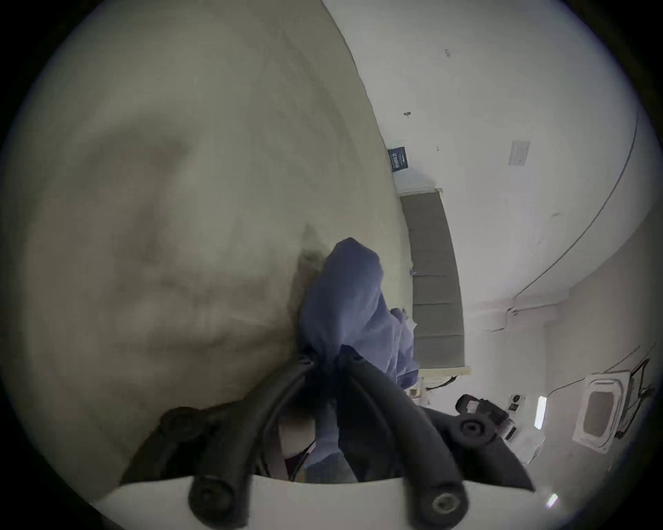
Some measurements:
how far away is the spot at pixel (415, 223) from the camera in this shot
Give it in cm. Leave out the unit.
112.8

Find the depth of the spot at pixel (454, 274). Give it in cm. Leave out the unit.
92.7

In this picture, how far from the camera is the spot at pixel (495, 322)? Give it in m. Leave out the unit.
3.531

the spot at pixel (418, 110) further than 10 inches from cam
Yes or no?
yes

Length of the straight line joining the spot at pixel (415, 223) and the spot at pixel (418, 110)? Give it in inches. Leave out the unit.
26.7

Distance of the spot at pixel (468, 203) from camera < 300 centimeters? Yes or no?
yes

